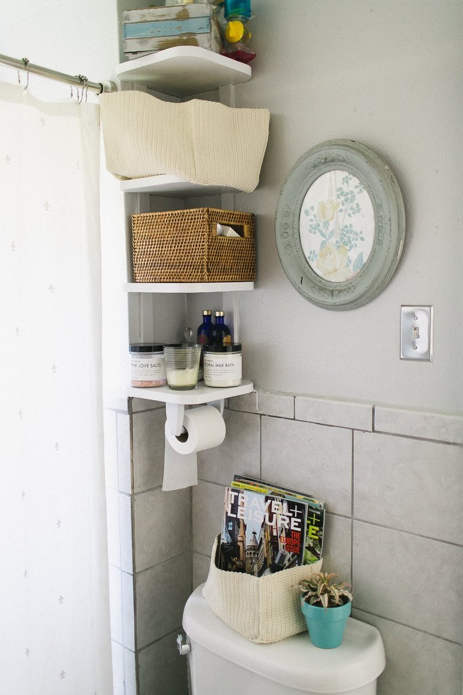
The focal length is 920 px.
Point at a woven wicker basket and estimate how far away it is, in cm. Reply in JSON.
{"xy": [193, 247], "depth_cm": 165.3}
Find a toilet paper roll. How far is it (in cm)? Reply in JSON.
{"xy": [198, 431], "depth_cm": 170.0}
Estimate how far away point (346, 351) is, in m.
1.64
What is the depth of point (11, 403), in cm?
157.1
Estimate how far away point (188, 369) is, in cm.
169.5
